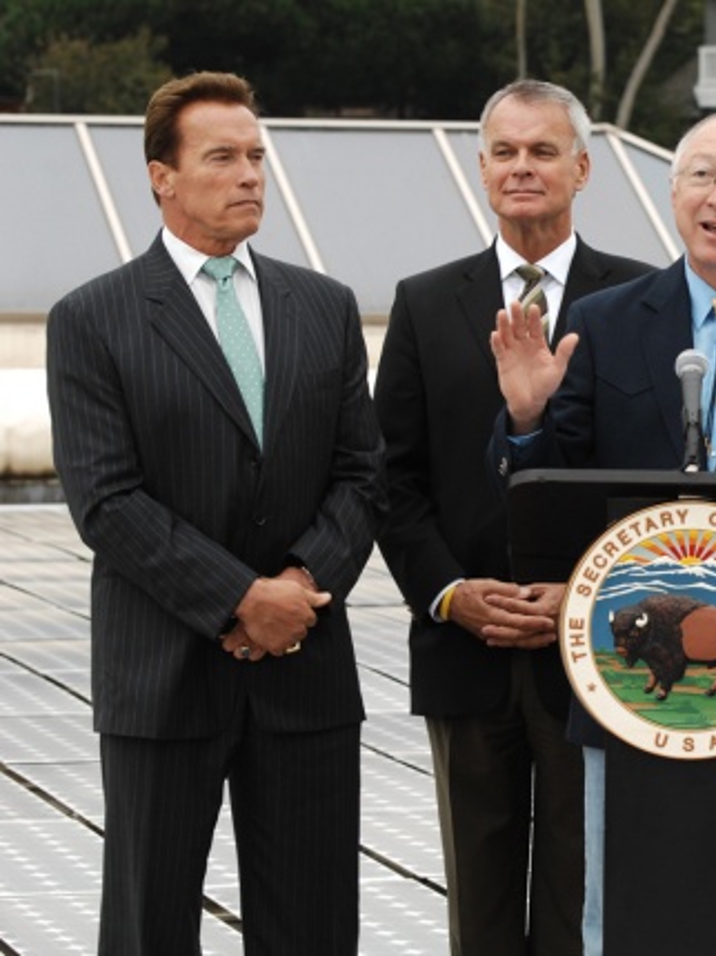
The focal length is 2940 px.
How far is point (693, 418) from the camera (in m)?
5.543
